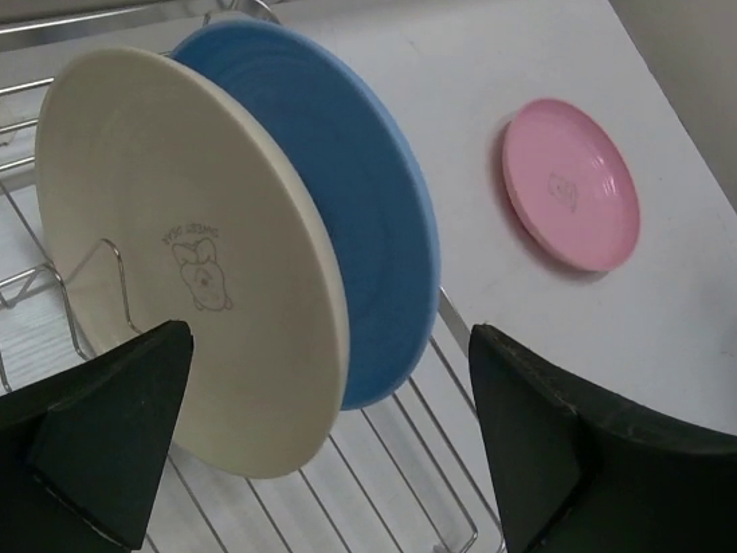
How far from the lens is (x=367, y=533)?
0.363 meters

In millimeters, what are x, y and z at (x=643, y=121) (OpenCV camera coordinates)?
(379, -213, 737)

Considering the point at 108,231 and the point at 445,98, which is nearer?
the point at 108,231

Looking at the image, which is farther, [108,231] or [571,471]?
[108,231]

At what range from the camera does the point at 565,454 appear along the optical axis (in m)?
0.082

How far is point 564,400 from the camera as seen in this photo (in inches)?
3.53

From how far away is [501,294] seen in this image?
0.498 meters

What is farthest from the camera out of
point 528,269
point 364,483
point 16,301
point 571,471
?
point 528,269

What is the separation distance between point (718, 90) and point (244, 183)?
906 mm

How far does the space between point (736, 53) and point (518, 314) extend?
621 mm

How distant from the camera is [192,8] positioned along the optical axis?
41.5 cm

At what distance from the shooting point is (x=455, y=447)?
42.2 cm

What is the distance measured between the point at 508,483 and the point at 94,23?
408 mm

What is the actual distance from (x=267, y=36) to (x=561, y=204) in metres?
0.443

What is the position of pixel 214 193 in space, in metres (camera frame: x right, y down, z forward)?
(-0.059, -0.031, 0.198)

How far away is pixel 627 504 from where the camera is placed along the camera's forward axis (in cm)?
6.4

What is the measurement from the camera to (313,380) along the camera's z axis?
0.201 metres

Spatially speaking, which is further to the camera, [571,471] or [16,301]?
[16,301]

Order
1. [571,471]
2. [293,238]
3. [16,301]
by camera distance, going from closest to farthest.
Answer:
[571,471]
[293,238]
[16,301]

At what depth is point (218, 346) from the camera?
0.235 metres

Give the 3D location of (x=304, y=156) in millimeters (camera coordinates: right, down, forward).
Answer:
(-29, -54, 236)

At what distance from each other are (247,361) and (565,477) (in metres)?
0.166

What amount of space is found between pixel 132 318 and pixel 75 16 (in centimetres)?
24.7
